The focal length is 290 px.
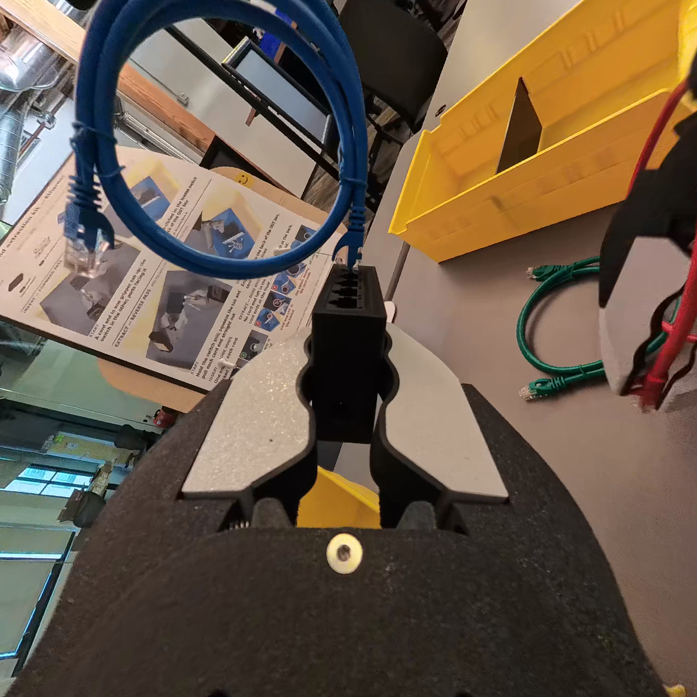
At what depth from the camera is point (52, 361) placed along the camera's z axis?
15.367 feet

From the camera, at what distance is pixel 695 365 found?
148 mm

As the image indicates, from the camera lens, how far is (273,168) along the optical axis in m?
4.820

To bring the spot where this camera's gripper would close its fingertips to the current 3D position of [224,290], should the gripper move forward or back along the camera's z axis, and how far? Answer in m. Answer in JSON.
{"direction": "forward", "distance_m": 0.248}

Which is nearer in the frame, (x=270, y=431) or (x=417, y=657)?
(x=417, y=657)

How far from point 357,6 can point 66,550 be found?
20.188 feet

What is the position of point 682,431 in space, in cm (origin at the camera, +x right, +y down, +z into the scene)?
(22.8, 5.7, 20.0)

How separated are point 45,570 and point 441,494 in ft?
18.571

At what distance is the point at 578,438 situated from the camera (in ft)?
0.790

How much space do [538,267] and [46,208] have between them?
0.643 meters

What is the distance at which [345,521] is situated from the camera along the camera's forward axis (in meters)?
0.359

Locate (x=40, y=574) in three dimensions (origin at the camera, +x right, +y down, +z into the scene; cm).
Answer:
(-361.2, 264.6, 342.9)

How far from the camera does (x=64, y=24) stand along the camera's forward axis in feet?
6.602

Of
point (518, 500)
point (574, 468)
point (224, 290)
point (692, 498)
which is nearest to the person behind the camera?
point (518, 500)

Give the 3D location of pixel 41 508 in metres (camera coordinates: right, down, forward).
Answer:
(-4.647, 2.424, 4.432)

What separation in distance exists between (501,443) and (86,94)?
0.180 m

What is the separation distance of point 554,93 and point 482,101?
0.086m

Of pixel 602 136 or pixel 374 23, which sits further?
pixel 374 23

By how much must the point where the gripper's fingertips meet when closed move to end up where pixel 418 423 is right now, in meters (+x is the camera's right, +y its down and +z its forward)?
(0.020, 0.029, -0.065)

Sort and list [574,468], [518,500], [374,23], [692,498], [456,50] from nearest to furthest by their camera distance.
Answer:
[518,500]
[692,498]
[574,468]
[456,50]
[374,23]

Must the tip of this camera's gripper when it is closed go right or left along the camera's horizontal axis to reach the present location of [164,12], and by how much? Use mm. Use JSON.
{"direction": "left", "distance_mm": 62}

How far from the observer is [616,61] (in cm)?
33.3

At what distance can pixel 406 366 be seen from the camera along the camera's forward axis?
10.1 cm

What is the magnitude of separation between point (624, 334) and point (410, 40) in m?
1.589

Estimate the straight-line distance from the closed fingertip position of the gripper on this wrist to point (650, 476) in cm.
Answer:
23.8

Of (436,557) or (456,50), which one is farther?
(456,50)

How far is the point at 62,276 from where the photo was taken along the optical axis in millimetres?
366
